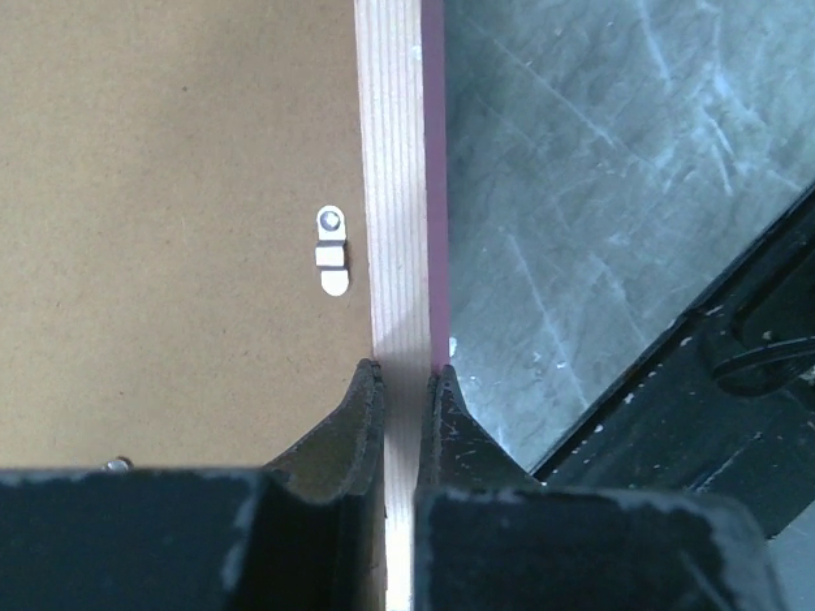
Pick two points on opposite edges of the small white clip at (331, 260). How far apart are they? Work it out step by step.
Real size ≈ 2.6 cm
Opposite edges: (328, 206), (333, 294)
Size in the image = √((333 − 328)² + (294 − 206)²) = 88 px
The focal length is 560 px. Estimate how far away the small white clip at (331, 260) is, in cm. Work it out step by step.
Depth = focal length × real size ÷ size in the image = 560 × 2.6 ÷ 88 = 16.5 cm
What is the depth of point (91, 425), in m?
0.198
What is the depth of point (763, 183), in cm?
25.4
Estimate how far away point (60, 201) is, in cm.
18.1
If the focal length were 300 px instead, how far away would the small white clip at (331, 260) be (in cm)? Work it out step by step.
Depth = focal length × real size ÷ size in the image = 300 × 2.6 ÷ 88 = 8.9 cm
